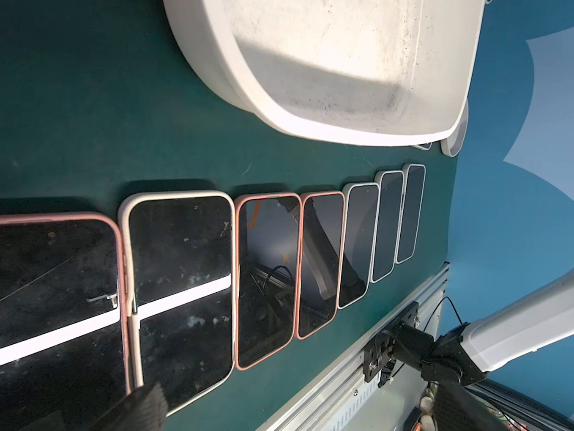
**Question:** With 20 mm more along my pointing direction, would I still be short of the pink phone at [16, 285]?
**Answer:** Yes

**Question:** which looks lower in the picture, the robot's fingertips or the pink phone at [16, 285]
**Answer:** The robot's fingertips

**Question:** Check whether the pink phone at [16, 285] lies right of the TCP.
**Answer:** No

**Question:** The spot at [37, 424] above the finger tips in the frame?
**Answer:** No

